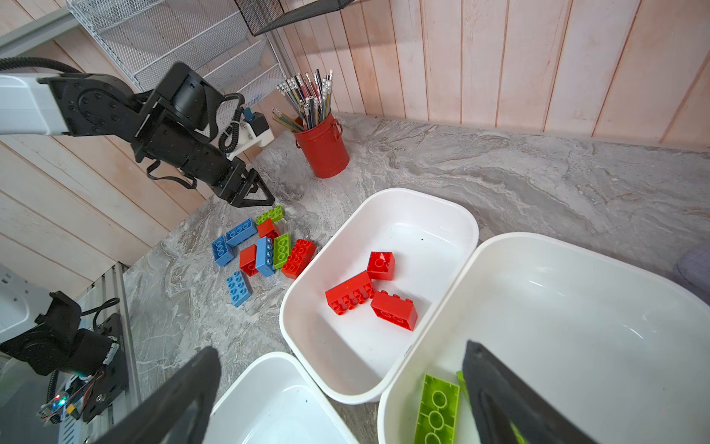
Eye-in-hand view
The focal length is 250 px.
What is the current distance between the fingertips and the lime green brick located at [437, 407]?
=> around 19.8 cm
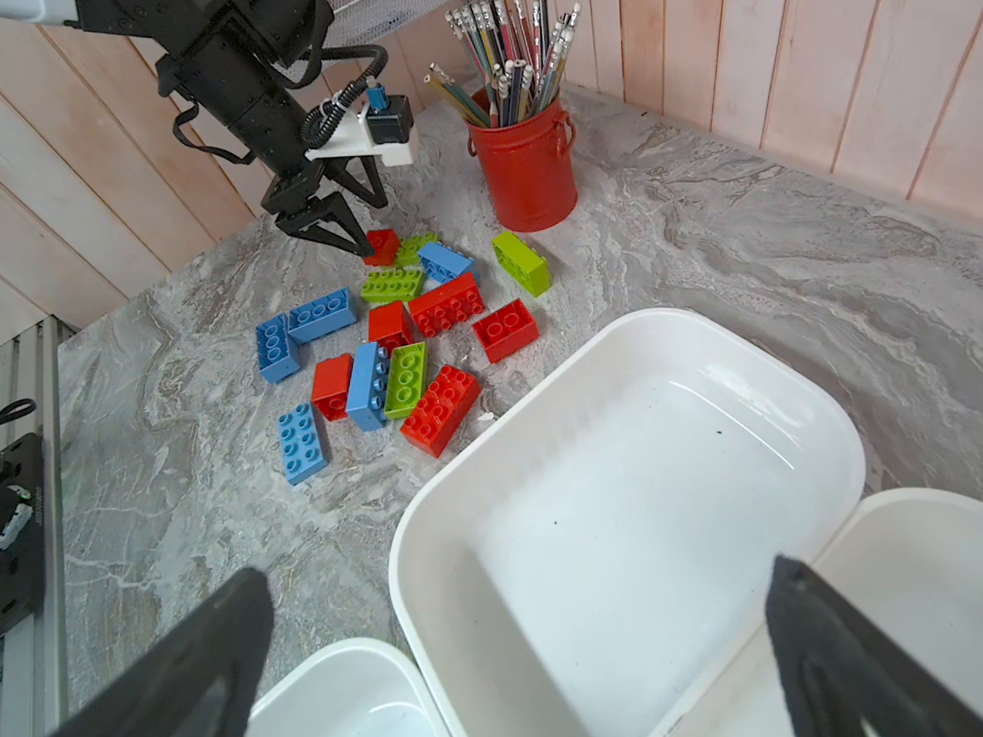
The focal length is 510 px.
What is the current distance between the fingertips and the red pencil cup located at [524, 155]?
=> around 41.7 cm
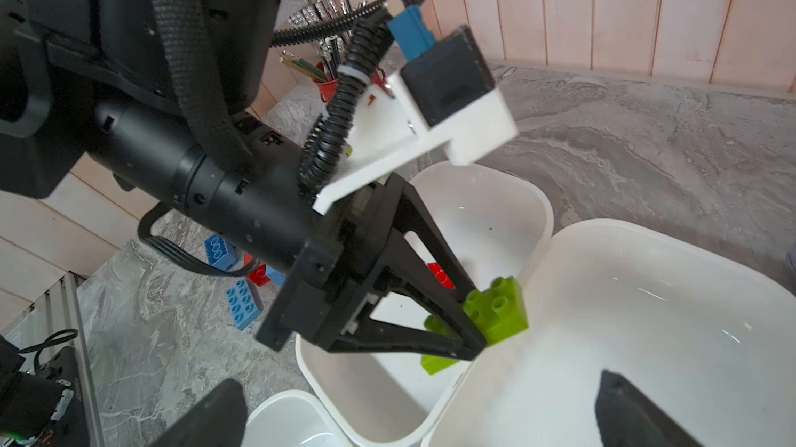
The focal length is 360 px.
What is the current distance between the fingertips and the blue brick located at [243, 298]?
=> around 43.3 cm
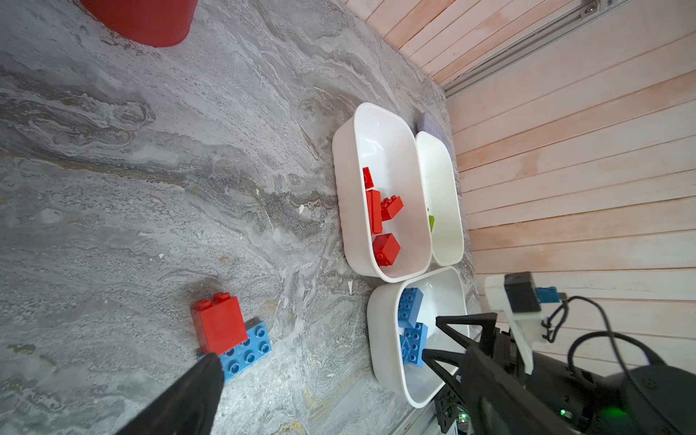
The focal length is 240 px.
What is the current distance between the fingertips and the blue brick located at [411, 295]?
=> around 36.5 cm
